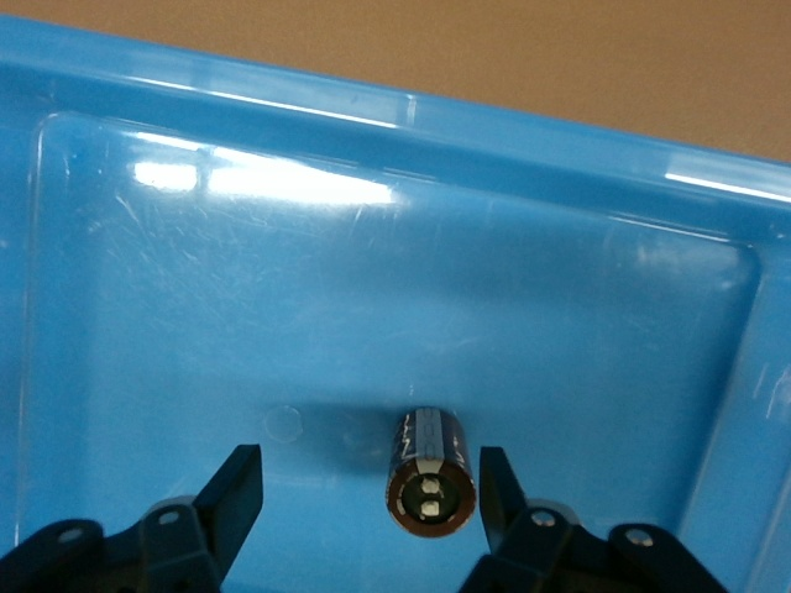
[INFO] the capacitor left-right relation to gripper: Right.
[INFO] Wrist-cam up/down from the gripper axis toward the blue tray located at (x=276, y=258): Up.
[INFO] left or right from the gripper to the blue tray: Left.
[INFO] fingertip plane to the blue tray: 30 millimetres.
